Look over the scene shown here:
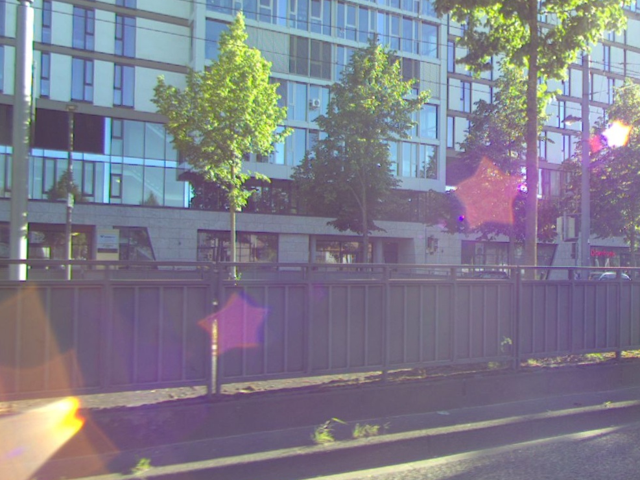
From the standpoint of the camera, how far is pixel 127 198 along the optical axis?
133ft

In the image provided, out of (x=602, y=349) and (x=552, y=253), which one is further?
(x=552, y=253)

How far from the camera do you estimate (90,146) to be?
130ft

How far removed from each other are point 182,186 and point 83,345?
125ft

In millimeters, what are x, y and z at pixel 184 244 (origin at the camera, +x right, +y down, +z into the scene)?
(-8386, 271, 41528)

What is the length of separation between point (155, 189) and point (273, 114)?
83.7 feet

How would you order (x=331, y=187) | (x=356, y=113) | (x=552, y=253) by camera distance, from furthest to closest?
1. (x=552, y=253)
2. (x=331, y=187)
3. (x=356, y=113)

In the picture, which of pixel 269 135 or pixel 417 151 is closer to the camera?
pixel 269 135

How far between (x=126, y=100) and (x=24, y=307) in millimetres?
38439

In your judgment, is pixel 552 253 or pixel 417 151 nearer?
pixel 417 151

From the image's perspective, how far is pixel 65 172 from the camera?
52.2ft

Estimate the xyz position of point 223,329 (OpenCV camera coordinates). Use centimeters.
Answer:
(-70, 63, 480)

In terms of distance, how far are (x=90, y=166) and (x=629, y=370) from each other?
3765 cm

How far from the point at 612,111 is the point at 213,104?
32.3m

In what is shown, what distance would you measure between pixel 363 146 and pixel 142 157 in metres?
16.3

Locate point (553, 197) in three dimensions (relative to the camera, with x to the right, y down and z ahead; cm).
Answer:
(1382, -242, 3650)

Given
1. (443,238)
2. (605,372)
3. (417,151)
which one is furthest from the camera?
(443,238)

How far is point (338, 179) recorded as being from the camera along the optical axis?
31841mm

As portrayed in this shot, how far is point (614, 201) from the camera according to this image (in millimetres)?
37866

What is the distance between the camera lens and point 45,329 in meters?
4.40

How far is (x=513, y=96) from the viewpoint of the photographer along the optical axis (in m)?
7.06

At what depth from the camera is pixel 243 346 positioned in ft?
16.1

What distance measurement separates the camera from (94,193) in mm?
39827
